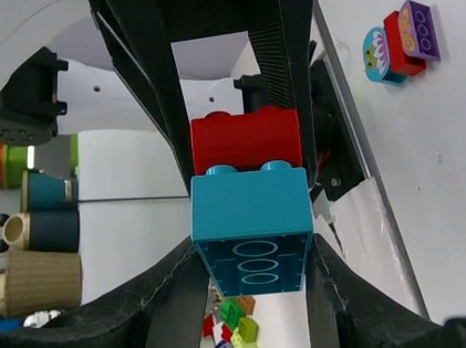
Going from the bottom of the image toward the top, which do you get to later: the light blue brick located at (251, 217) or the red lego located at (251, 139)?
The red lego
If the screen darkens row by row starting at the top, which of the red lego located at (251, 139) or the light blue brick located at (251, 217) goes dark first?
The red lego
